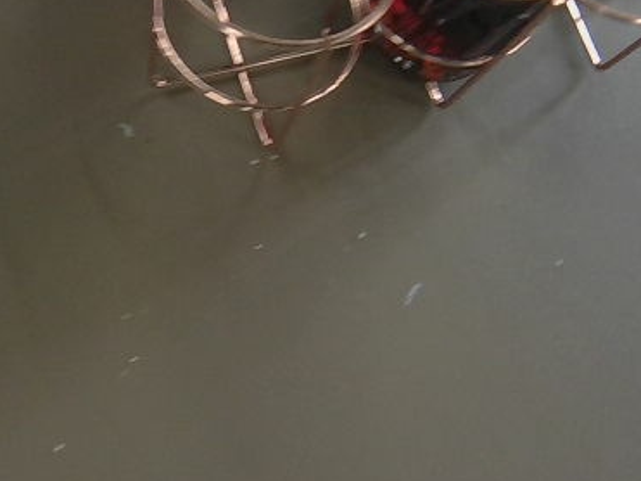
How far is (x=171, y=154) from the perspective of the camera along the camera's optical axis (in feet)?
1.190

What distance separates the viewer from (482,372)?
0.376m

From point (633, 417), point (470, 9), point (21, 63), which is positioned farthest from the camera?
point (633, 417)

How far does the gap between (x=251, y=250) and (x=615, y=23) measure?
0.226 meters

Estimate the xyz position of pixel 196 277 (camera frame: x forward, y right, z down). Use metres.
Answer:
(0.354, -0.055, 0.017)

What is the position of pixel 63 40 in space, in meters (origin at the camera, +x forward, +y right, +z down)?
(0.362, -0.119, -0.093)

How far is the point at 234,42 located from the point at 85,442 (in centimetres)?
19.4

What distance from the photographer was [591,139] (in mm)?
413

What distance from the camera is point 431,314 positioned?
1.234 feet

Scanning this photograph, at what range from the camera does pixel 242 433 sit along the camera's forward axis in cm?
34.6

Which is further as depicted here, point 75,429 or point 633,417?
point 633,417

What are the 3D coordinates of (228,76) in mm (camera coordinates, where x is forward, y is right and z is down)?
(376, -43, -77)

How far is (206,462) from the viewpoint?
1.116 feet

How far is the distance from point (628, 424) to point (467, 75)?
0.582ft

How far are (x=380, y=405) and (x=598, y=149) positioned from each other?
169 millimetres

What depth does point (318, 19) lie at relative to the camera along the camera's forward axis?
393mm

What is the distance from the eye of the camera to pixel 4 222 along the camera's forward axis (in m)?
0.340

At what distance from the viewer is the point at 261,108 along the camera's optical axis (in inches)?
14.62

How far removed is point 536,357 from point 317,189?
127 millimetres

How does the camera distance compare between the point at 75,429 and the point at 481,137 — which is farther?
the point at 481,137

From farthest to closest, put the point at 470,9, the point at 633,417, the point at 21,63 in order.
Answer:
the point at 633,417
the point at 21,63
the point at 470,9

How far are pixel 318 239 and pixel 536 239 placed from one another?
10.6 cm
